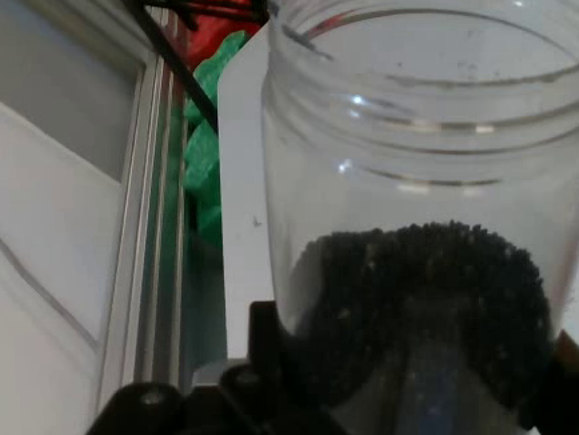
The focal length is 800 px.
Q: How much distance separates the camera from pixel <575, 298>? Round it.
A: 37 cm
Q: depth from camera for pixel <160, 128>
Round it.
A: 101 cm
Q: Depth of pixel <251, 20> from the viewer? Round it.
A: 99 cm
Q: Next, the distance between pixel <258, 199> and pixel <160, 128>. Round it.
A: 40 cm
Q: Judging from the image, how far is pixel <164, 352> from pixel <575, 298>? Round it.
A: 43 cm
